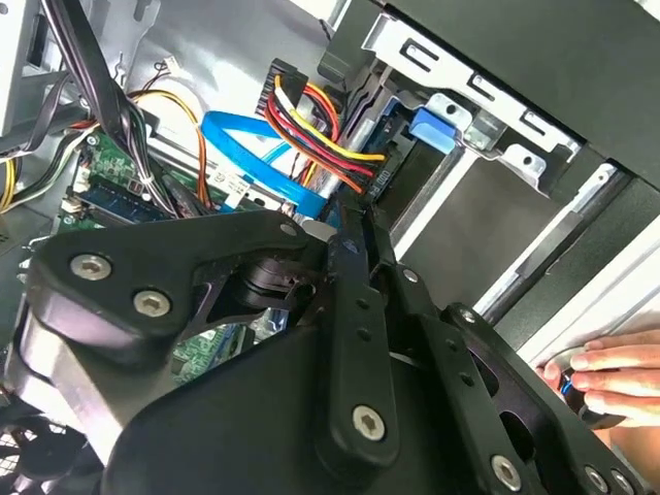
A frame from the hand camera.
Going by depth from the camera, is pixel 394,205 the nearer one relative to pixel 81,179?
Yes.

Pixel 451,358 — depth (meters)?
The distance from the camera to pixel 451,358 is 0.088 meters.

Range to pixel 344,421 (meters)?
The camera depth at pixel 344,421 is 0.061 meters.

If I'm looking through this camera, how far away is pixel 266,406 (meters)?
The depth of pixel 266,406 is 0.065 meters.

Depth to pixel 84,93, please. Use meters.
The z-distance from the camera to pixel 84,93 is 0.176 meters.

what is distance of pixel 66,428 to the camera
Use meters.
Measured from the camera, pixel 66,428 is 0.338 meters away.

